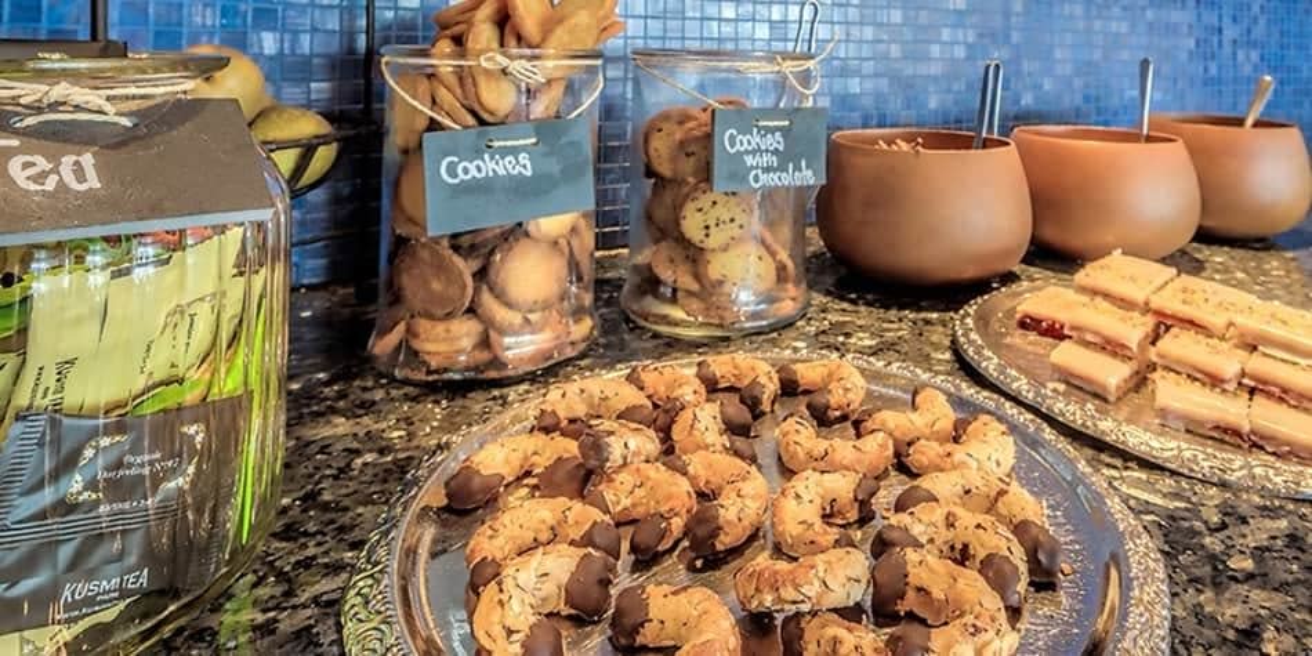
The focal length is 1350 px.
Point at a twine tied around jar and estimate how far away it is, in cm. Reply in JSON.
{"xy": [489, 62], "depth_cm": 101.0}
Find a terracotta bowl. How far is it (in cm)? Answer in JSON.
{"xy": [924, 206], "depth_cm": 127.1}
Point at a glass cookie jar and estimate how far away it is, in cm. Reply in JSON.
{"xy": [496, 260], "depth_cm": 104.1}
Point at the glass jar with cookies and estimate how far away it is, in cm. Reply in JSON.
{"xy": [702, 221], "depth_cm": 116.0}
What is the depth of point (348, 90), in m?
1.213
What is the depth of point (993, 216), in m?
1.287
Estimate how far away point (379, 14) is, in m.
1.213
